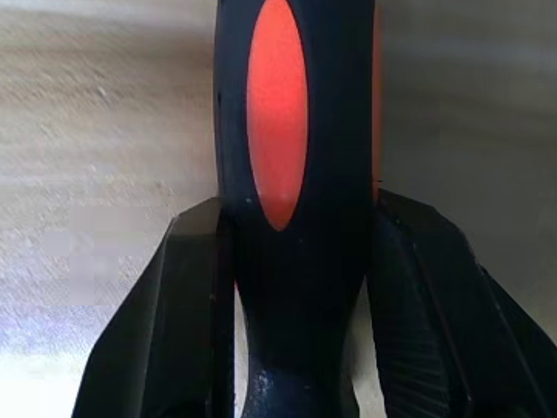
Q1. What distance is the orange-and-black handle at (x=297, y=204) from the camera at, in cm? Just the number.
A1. 8.6

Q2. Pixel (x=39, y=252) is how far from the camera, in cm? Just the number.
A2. 10.7

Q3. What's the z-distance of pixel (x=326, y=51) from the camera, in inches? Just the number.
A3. 3.3

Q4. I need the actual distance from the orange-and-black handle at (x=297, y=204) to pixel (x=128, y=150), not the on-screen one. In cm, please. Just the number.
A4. 3.6

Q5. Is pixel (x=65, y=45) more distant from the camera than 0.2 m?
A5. No

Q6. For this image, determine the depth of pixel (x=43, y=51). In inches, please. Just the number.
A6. 4.0

